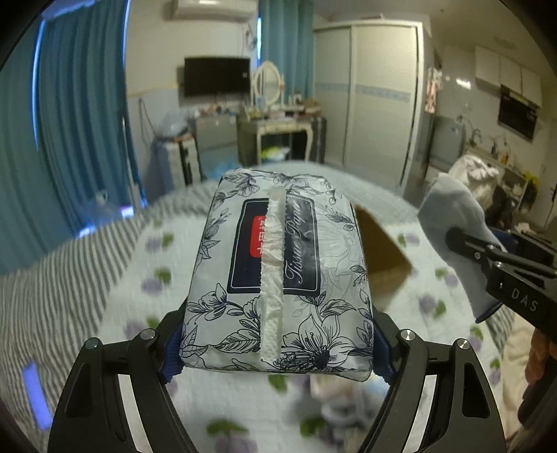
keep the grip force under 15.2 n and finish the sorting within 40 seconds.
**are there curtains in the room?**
yes, there are

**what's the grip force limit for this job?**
the grip force has to stay under 15.2 n.

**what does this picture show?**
it shows robot grippers at work over a bed in a bright, cluttered room.

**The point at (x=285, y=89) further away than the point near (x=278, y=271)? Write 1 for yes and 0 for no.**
1

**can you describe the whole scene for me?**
a black gripper is holding a puffy white package with a dark flower pattern above a bed. a second gripper on the right holds something pale and soft. behind them is a lived-in room with curtains, a desk, a tall wardrobe and some screens.

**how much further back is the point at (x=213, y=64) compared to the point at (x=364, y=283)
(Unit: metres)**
1.46

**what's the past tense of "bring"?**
brought

